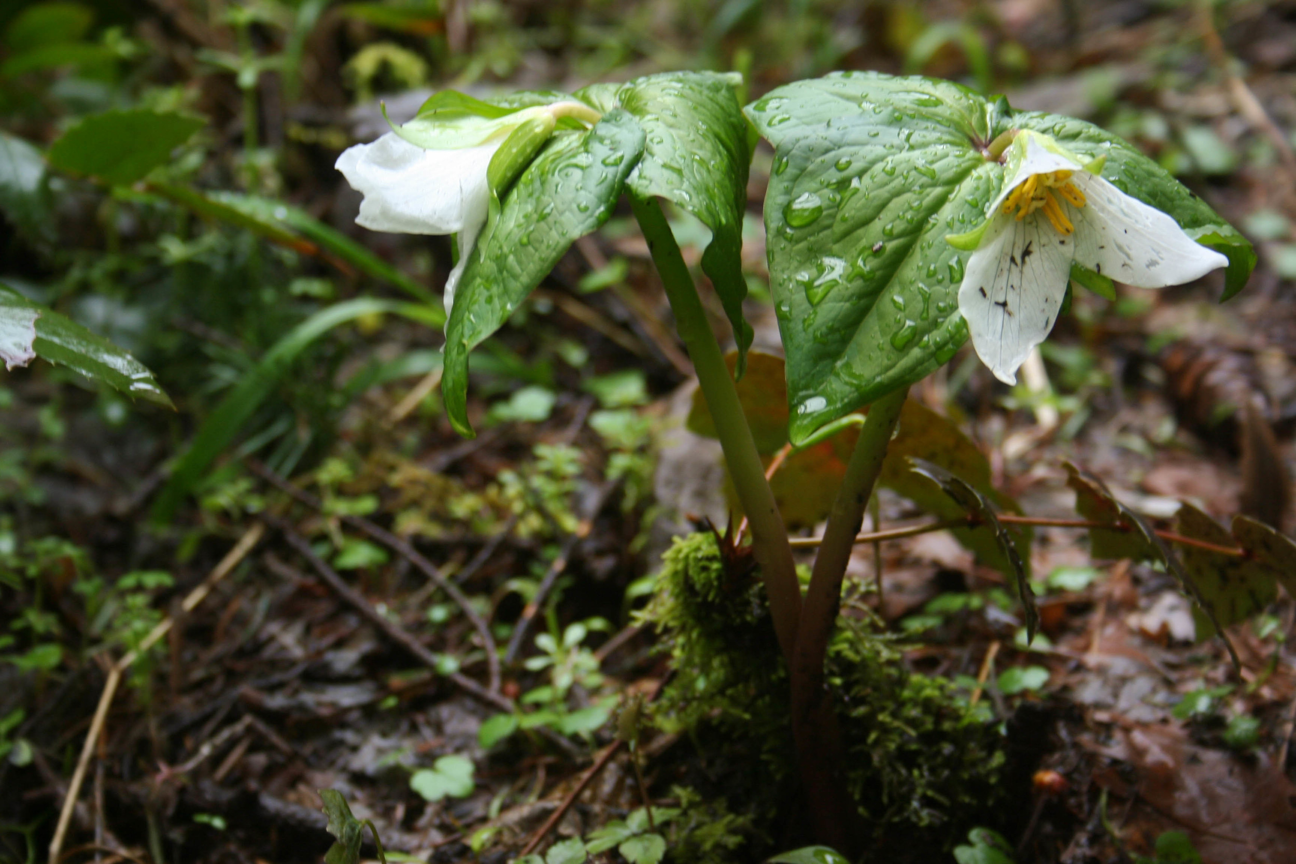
### What's the minimum gripper opening that fits around the trillium plant seen at [843, 267]? Roughly is fine.
7 inches

### wondering how long the plant stalk seen at [819, 628] is
Roughly is fine.
It's about 4 inches long.

### How do the trillium plant seen at [843, 267] and the plant stalk seen at [819, 628] compare, which is closer to the camera?
The trillium plant is the nearer one.

